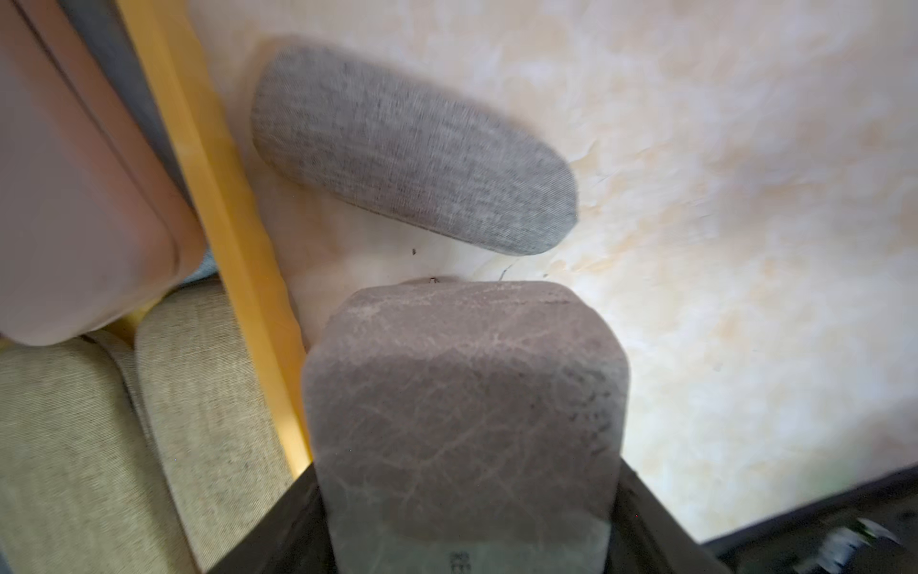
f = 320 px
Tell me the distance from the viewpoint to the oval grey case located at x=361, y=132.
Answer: 14.1 centimeters.
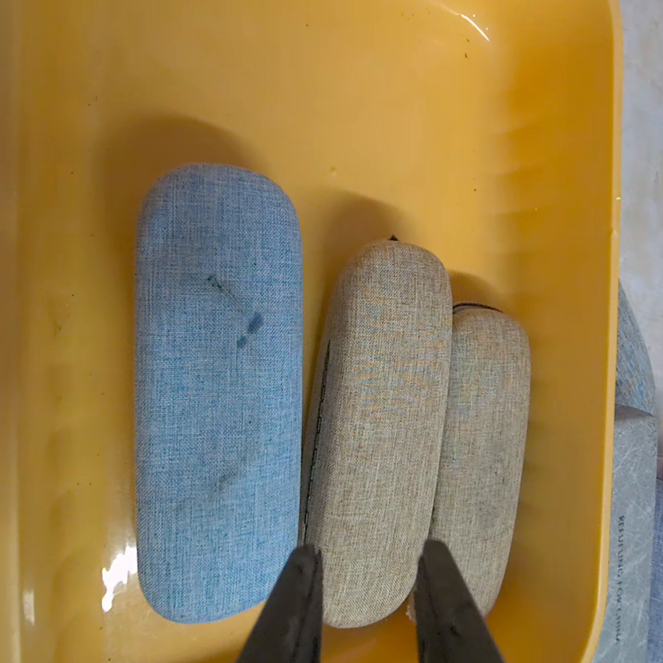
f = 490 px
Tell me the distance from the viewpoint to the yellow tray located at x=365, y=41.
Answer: 23.4 centimeters.
